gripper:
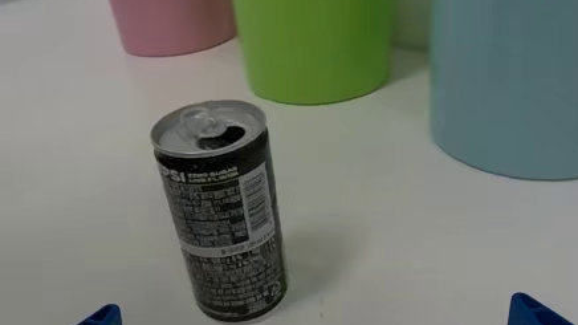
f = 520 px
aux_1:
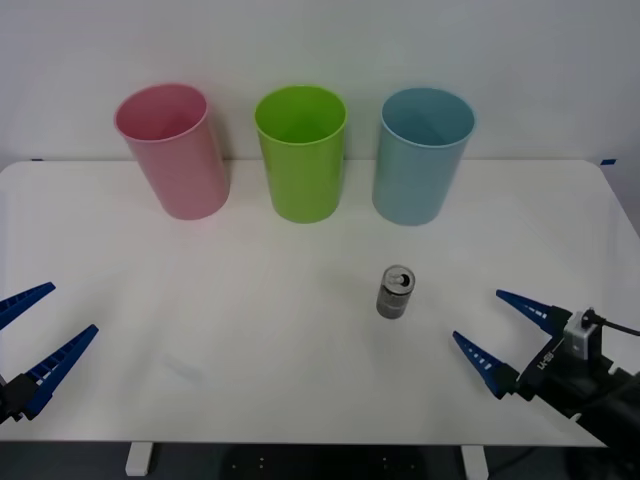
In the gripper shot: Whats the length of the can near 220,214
Approx. 11.2 cm
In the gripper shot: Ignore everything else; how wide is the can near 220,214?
Approx. 4.8 cm
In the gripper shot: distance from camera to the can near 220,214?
Approx. 23.1 cm
